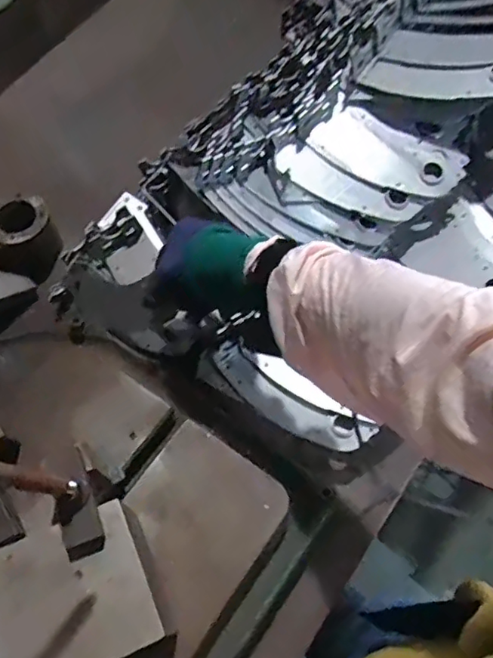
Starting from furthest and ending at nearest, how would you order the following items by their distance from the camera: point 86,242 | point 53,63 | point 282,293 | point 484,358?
point 53,63 → point 86,242 → point 282,293 → point 484,358

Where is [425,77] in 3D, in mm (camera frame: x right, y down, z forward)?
(197, -275, 641)

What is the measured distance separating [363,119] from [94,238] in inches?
13.58

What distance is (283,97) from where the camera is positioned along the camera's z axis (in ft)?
2.223

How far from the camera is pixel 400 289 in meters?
0.367

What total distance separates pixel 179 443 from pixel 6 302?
0.328 m

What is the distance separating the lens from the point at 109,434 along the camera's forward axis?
1.871ft

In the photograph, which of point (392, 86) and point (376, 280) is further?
point (392, 86)

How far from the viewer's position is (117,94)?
81.4 cm

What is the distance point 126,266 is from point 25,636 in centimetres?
42.5

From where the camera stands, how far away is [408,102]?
652 mm

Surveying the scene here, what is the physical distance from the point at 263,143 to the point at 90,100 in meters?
0.326

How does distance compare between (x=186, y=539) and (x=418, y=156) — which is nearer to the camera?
(x=186, y=539)

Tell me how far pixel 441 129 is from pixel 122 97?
43.2 cm

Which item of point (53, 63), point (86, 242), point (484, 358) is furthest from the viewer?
point (53, 63)

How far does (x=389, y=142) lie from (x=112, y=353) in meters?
0.395

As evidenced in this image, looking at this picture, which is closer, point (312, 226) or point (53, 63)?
point (312, 226)

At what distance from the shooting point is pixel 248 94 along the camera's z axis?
68.7 centimetres

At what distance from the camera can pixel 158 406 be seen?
59.1 centimetres

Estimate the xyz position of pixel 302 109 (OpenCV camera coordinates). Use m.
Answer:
(0.061, -0.238, 0.634)

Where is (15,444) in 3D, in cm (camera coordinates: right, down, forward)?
(-23.4, 11.8, 56.8)

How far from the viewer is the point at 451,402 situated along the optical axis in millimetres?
332

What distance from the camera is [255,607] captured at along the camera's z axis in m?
0.534
